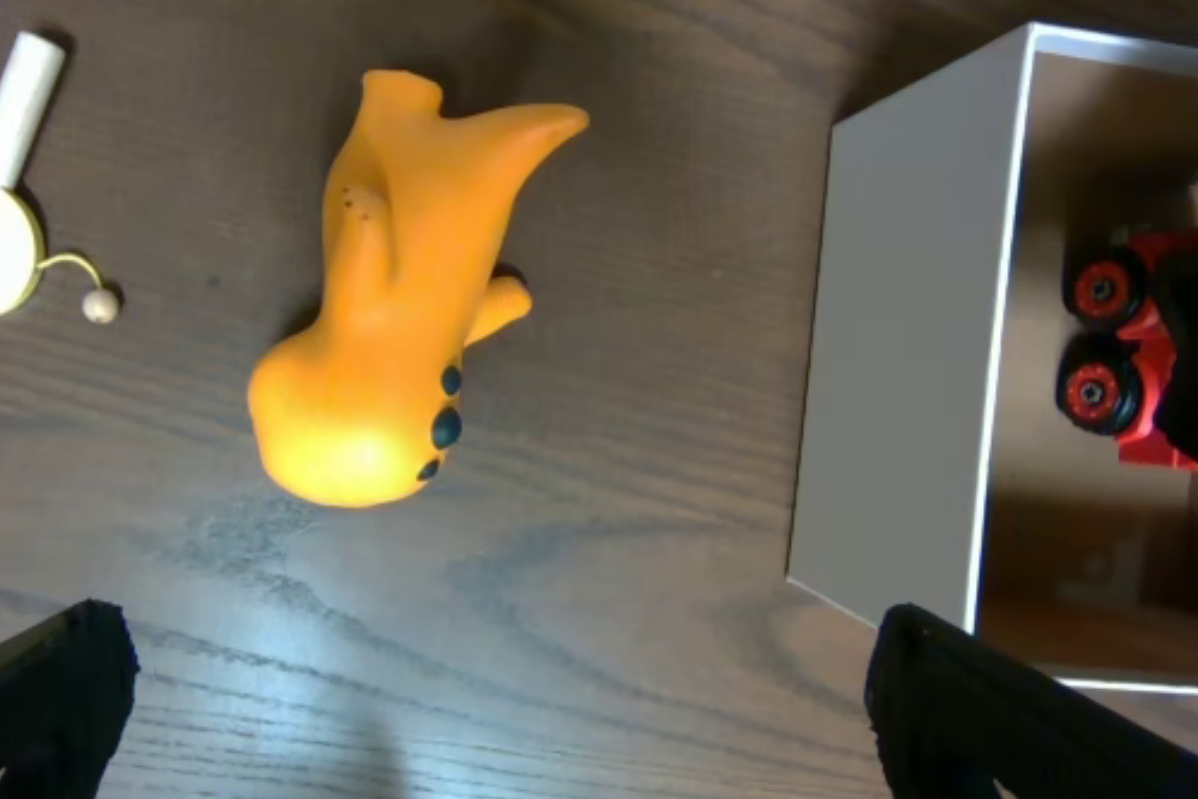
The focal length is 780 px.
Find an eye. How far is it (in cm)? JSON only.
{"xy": [448, 419], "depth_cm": 24.3}
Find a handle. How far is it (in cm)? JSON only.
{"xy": [20, 99], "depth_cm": 26.6}
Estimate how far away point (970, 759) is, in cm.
7.5
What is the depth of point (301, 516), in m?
0.29
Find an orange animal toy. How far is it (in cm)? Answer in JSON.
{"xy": [357, 381], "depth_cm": 23.3}
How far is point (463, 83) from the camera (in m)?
0.30
